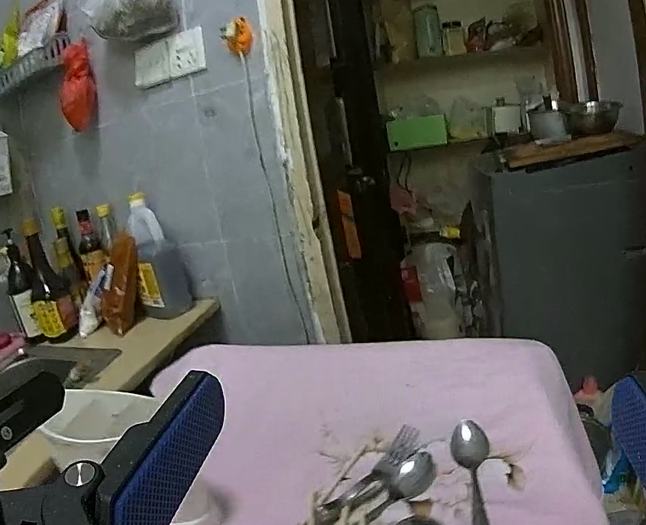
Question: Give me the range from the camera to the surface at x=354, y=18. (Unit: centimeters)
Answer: Maybe 148.1 cm.

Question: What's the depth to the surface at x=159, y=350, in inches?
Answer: I'd estimate 30.1 in.

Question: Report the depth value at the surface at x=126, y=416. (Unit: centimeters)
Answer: It's 40.7 cm away.

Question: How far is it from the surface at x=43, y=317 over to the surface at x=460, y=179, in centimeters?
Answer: 171.6 cm

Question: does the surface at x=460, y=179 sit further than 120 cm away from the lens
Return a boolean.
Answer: true

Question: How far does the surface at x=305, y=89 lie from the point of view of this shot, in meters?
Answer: Looks like 0.831 m.

